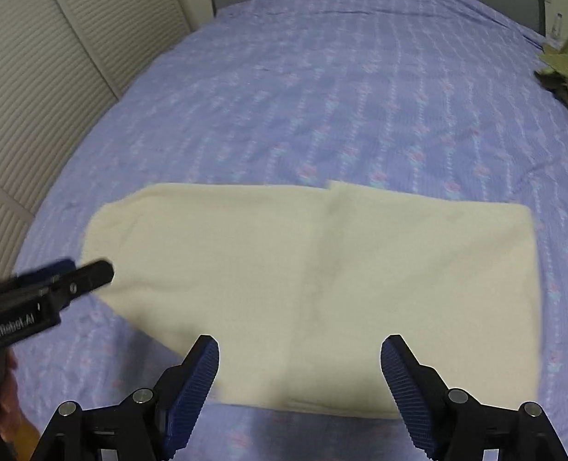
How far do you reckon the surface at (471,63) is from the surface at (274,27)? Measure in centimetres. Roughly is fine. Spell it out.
Sixty-four centimetres

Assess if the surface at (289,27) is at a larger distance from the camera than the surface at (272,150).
Yes

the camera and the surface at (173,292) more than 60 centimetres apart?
No

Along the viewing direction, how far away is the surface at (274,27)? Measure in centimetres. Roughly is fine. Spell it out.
Eighty centimetres

